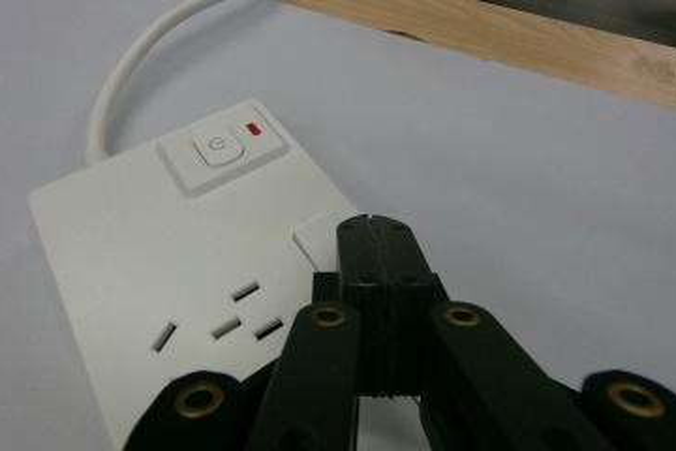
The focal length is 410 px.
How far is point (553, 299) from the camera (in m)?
0.14
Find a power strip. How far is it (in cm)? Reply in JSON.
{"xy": [171, 273], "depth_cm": 11.3}
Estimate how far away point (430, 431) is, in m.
0.07
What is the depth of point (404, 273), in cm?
8.2
